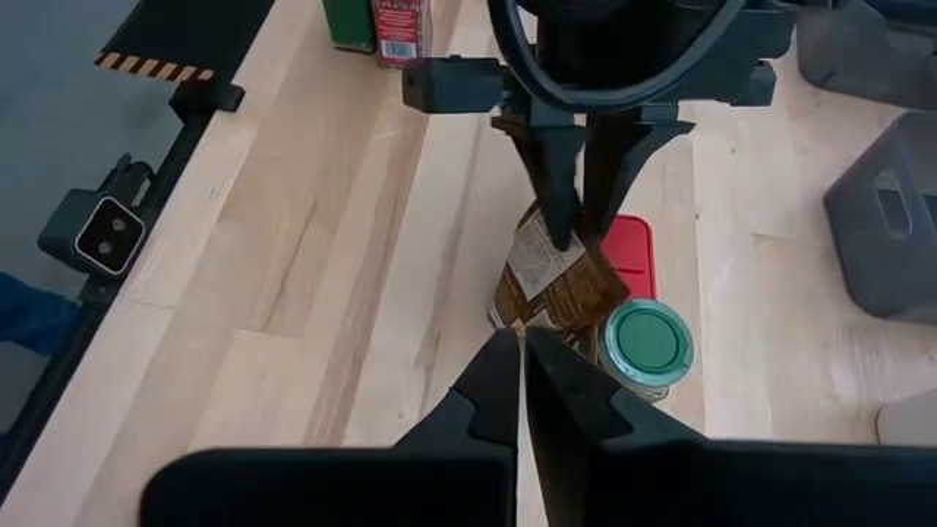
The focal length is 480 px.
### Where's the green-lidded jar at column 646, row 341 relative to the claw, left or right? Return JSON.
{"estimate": "right"}

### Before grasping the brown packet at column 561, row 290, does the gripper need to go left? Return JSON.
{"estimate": false}

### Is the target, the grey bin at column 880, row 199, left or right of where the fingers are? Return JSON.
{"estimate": "right"}

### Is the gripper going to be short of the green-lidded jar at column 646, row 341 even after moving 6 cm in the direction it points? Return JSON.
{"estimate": true}

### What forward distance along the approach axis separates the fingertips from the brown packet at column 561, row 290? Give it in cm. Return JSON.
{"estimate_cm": 15.1}

